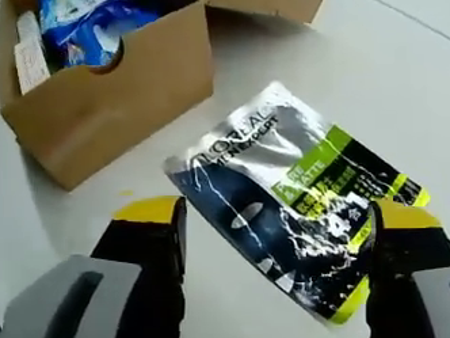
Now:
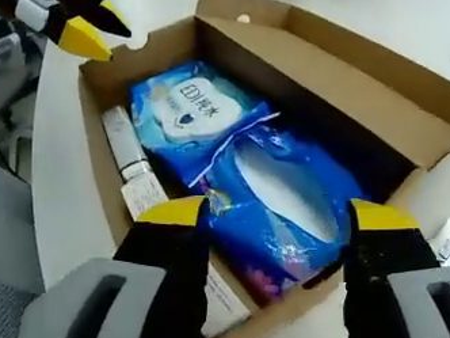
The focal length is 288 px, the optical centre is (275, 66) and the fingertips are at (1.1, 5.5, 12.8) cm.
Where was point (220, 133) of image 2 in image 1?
[92, 13]
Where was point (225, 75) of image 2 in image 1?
out of view
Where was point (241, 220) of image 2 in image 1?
[87, 61]
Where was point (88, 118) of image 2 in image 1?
[3, 17]
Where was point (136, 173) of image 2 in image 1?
[29, 46]
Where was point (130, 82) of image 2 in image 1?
out of view
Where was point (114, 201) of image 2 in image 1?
[6, 64]
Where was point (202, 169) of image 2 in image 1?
[70, 32]
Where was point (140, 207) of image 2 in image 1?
[24, 66]
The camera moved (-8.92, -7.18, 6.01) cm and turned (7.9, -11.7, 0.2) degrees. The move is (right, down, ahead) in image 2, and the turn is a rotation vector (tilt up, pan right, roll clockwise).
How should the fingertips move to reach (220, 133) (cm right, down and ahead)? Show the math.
Match in image 1: (92, 13)
Lens distortion: too large to triangulate
Depth ≈ 22.7 cm
Right of the camera ≈ -4.5 cm
Down from the camera ≈ 5.4 cm
Offset = (right, down, depth) - fingertips = (-4.5, 5.4, 22.7) - (1.1, 5.5, 12.8) = (-5.6, -0.1, 9.9) cm
Would closing now pinch that exact spot? no
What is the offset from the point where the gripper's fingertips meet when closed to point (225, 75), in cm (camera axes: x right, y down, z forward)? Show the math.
Match in image 1: out of view, so can't triangulate
Depth ≈ 30.1 cm
Right of the camera = (x - centre x) × depth / focal length = (225 - 275) × 30.1 / 288 = -5.2 cm
Down from the camera = (y - centre y) × depth / focal length = (75 - 66) × 30.1 / 288 = 0.9 cm
Offset = (right, down, depth) - fingertips = (-5.2, 0.9, 30.1) - (1.1, 5.5, 12.8) = (-6.3, -4.6, 17.3) cm
Would closing now pinch that exact spot? no
